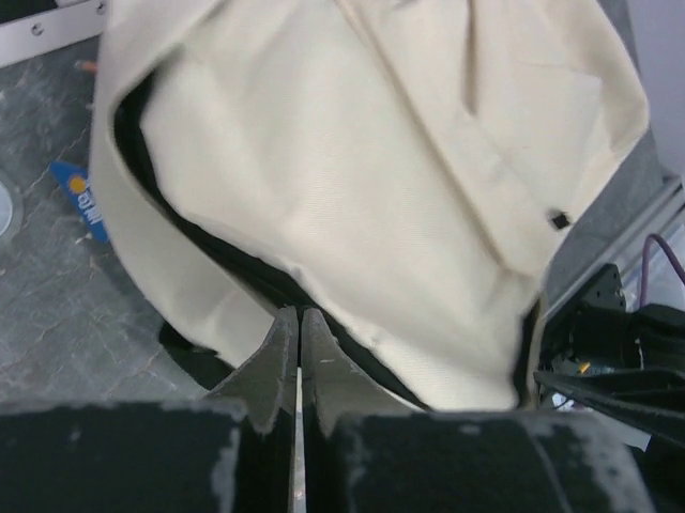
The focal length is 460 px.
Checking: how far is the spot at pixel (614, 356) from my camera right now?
48.4 centimetres

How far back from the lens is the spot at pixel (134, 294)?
27.3 centimetres

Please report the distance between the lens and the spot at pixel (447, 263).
28.2 centimetres

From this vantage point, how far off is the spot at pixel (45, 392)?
24.8 centimetres

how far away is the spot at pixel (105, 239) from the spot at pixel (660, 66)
67.2 centimetres

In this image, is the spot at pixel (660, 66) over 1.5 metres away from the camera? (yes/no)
no

